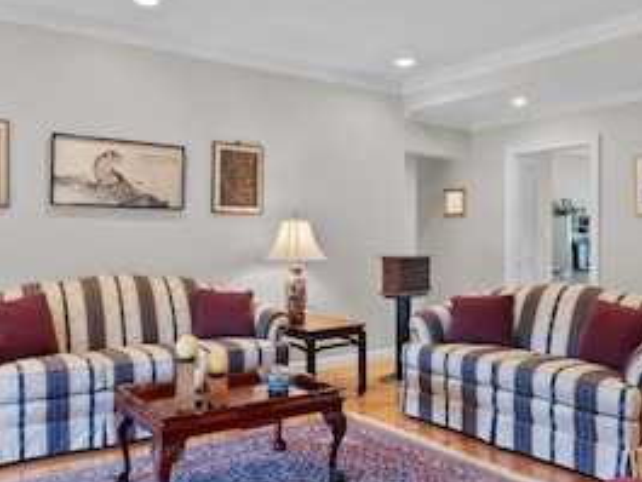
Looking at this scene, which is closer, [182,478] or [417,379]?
[182,478]

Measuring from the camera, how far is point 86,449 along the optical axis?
3403 millimetres

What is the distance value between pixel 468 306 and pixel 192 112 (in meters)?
2.44

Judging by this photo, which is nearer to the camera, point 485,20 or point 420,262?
point 485,20

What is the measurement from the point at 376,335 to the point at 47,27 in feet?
12.2

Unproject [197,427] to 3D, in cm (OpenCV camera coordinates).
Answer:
(-50, 75, 252)

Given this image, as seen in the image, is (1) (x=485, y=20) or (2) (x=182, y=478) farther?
(1) (x=485, y=20)

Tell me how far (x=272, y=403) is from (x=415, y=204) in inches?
187

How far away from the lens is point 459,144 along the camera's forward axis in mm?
6593

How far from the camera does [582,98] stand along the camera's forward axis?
5.34 metres

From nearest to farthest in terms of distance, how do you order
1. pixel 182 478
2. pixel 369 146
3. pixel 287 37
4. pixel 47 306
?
pixel 182 478 < pixel 47 306 < pixel 287 37 < pixel 369 146

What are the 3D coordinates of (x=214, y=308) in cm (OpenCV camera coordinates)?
(-72, 46, 420)

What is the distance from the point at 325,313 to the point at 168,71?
2.36 m

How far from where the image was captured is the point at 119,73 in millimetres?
4330

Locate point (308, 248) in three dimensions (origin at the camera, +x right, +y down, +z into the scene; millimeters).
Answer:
(-97, 53, 4747)

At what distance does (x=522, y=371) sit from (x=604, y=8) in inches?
91.6

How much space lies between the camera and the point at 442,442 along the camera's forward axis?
11.7ft

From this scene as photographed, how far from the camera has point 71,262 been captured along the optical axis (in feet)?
13.7

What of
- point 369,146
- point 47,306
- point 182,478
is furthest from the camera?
point 369,146

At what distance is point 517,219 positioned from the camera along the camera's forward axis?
6.36m

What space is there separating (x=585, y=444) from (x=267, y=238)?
2823mm

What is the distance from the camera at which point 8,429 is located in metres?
3.16

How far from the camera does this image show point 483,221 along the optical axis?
661 cm
